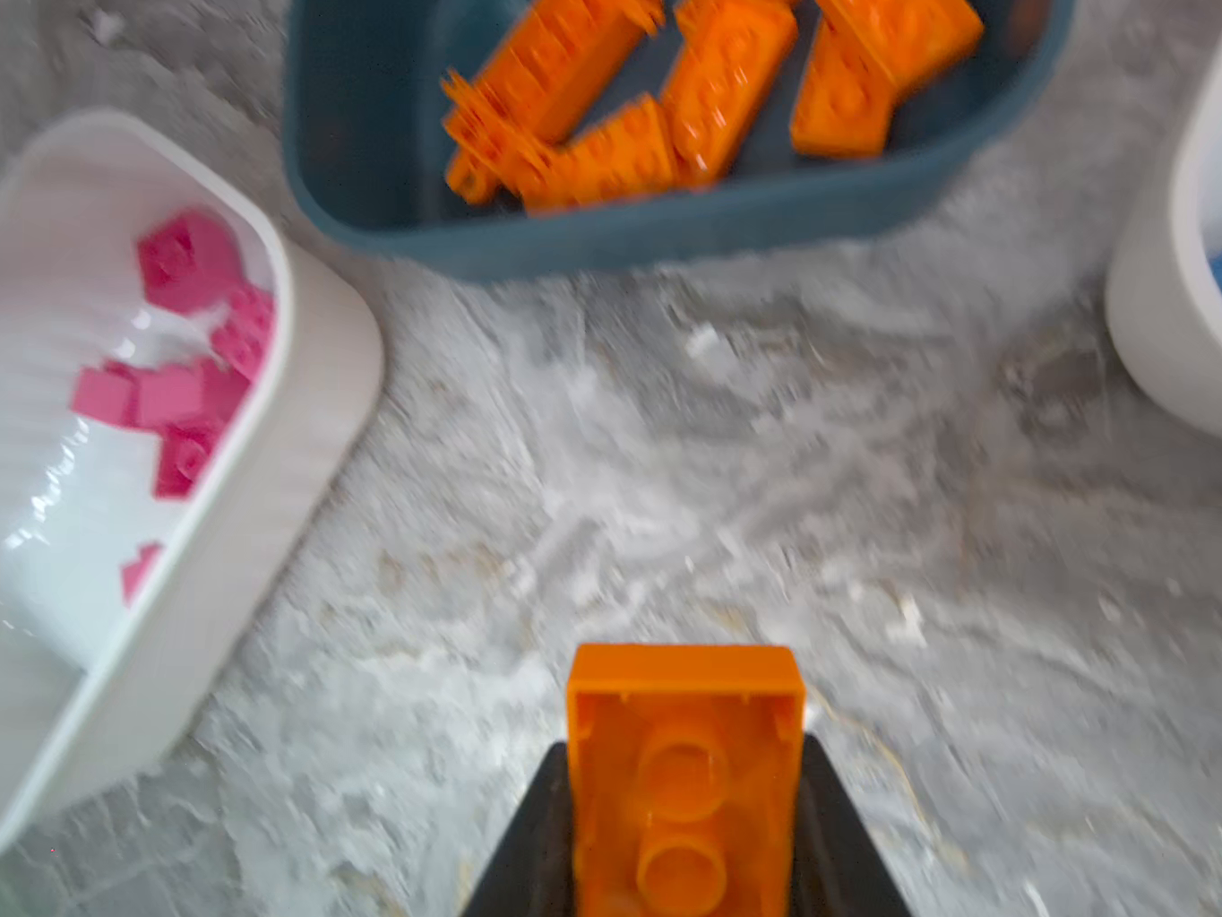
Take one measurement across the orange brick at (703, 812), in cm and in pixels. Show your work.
True size ≈ 2.9 cm
Endpoints: (573, 812), (793, 812)
Size in the image = 793 - 573 = 220 px
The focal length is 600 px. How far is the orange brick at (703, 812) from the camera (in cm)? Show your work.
Depth = focal length · true size / size in the image = 600 · 2.9 / 220 = 7.9 cm
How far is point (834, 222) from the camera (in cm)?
19.2
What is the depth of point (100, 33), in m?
0.34
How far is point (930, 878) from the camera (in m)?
0.19
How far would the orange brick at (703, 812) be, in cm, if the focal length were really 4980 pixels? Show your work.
Depth = focal length · true size / size in the image = 4980 · 2.9 / 220 = 65.6 cm
